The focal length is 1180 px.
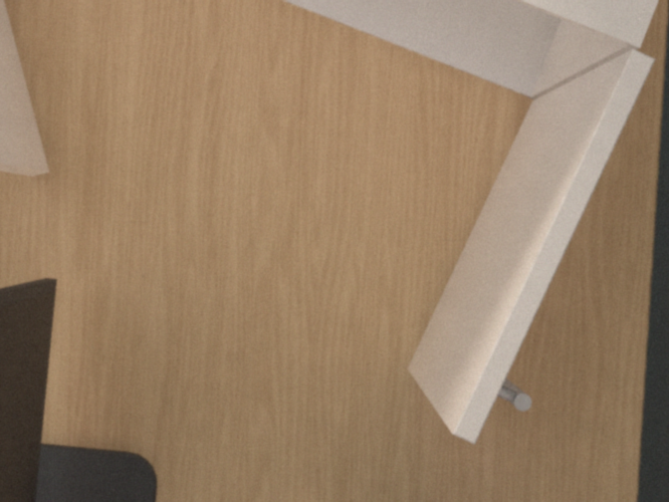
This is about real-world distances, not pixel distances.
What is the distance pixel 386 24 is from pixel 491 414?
329 mm

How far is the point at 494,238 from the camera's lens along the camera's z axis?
0.84 meters

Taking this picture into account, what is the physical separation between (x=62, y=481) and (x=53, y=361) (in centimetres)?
9.7

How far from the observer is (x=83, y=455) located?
951 mm

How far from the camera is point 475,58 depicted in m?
0.95

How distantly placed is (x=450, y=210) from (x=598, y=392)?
0.634ft

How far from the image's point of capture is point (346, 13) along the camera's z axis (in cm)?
95.1

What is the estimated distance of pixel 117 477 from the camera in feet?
3.12

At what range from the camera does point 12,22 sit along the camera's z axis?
3.118 feet

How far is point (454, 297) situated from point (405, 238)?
9.0 cm

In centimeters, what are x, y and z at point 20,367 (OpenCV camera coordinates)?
(-20.9, 7.7, 78.2)

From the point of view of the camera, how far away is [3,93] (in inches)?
33.89

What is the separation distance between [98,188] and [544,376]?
39.5cm

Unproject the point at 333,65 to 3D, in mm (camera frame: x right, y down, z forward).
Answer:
(-1, -151, 958)

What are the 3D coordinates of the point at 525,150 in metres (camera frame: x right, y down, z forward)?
(0.142, -0.075, 0.881)

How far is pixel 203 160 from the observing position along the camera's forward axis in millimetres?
957

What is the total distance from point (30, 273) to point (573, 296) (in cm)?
44.3

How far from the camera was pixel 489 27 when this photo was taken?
95.4cm
